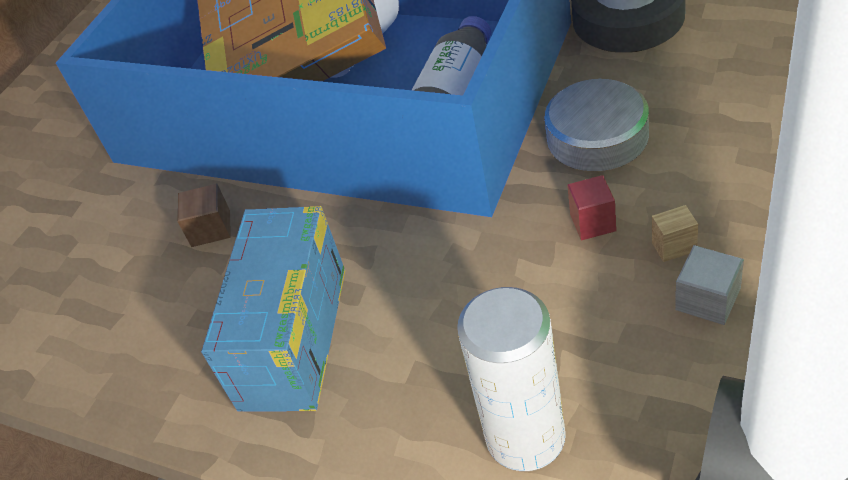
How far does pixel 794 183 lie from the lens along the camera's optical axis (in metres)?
0.363

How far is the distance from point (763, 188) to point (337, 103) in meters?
0.338

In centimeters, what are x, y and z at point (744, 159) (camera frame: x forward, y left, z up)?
(77.2, -25.8, 6.5)

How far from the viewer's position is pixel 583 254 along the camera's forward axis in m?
0.736

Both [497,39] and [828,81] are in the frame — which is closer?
[828,81]

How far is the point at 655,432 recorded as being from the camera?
0.627m

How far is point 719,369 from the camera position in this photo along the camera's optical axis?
0.649 meters

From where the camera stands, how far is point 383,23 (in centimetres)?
91.9

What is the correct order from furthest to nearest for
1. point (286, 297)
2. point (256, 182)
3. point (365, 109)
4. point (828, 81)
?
point (256, 182) → point (365, 109) → point (286, 297) → point (828, 81)

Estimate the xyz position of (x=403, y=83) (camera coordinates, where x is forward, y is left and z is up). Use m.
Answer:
(0.909, 0.019, 0.149)

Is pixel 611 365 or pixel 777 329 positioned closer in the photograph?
pixel 777 329

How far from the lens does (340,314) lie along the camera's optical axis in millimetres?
740

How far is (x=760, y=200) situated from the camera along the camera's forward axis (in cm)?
74.1

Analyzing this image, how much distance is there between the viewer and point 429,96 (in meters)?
0.706

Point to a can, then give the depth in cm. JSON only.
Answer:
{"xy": [597, 125], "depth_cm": 77.7}

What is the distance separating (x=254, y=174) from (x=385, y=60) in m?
0.186

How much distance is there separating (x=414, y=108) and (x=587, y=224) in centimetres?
15.9

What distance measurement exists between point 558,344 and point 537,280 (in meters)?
0.062
